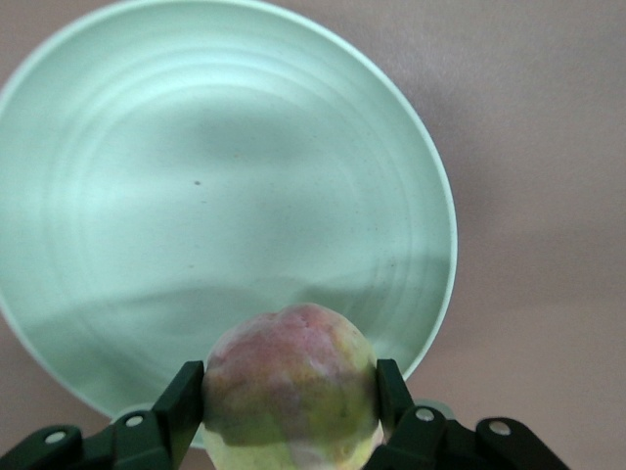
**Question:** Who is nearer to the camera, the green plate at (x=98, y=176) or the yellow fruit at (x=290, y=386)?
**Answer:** That's the yellow fruit.

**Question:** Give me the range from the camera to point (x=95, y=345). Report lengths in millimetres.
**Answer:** That's 212 millimetres.

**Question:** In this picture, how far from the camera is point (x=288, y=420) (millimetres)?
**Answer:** Estimated at 133 millimetres.

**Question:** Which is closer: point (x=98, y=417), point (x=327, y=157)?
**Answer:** Point (x=327, y=157), I think.

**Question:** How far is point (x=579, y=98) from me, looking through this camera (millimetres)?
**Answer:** It's about 174 millimetres away.

